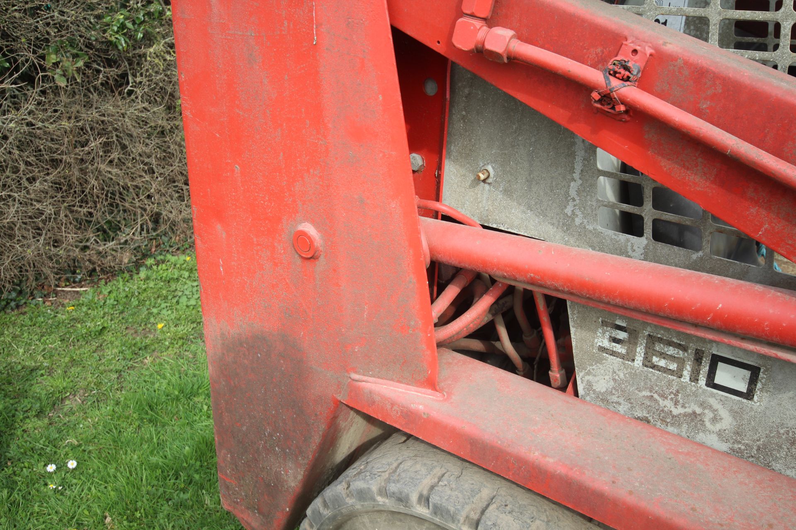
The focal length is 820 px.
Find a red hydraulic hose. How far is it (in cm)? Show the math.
Pixel: (550, 343)
Endpoints: (537, 292), (560, 387)
Size in pixels = √((560 − 537)² + (387 − 292)²) = 98 px
True size ≈ 13.0 cm
Distance from the camera = focal length × true size ÷ size in pixels = 820 × 13.0 ÷ 98 = 108.8 cm
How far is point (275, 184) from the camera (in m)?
1.017
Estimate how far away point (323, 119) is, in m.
0.952
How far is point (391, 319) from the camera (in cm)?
99.6
